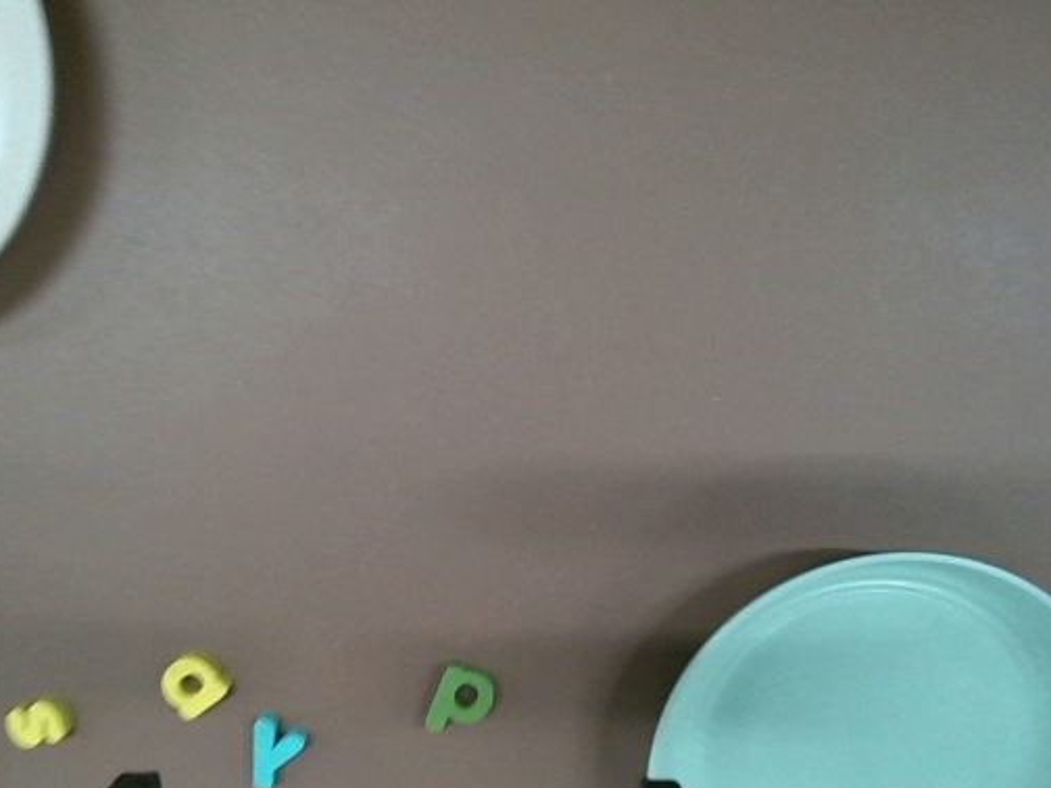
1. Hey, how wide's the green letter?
2.6 cm
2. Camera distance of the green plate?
35.3 cm
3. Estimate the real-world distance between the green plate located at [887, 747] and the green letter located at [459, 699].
19.0 cm
